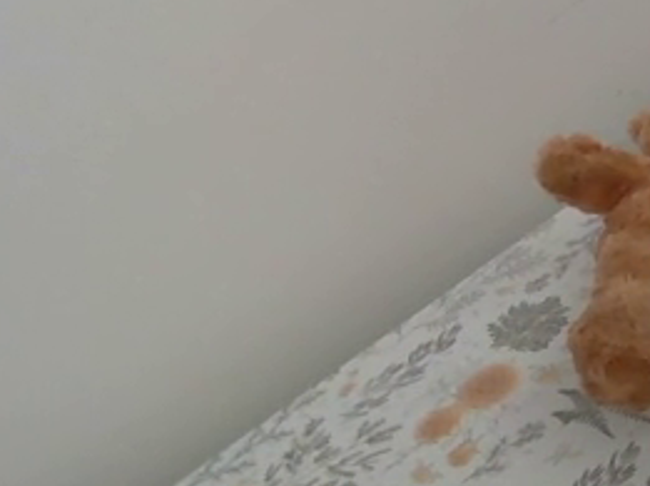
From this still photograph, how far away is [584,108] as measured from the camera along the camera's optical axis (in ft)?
2.632

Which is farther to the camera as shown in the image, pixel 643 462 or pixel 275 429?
pixel 275 429

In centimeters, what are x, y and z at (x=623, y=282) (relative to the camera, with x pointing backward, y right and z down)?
(-47.5, 14.9, 2.0)

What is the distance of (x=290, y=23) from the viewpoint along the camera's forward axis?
0.701 m

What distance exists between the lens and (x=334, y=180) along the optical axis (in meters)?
0.747

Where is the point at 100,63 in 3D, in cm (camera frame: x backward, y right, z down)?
(-66.9, -14.5, -11.9)

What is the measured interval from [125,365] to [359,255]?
0.188 meters

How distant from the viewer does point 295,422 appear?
71.0cm

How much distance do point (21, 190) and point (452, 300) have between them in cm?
31.0

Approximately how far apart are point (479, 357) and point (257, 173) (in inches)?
8.20

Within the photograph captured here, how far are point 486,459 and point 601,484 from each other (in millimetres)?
81

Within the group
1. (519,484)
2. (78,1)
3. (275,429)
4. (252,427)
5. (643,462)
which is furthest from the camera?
(252,427)

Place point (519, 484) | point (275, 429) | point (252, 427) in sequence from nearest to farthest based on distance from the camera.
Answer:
point (519, 484)
point (275, 429)
point (252, 427)

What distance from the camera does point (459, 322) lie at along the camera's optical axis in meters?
0.711

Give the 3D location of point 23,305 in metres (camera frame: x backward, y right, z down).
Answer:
(-0.697, -0.199, 0.041)

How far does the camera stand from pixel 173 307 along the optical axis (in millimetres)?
732

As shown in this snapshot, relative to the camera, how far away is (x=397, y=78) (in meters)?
0.740

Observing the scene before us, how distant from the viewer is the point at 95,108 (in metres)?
0.676

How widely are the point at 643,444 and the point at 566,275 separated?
0.191 metres

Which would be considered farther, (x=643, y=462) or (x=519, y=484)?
(x=519, y=484)

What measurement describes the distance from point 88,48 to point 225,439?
1.009 feet

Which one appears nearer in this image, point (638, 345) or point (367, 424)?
point (638, 345)

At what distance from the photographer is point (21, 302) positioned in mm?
697
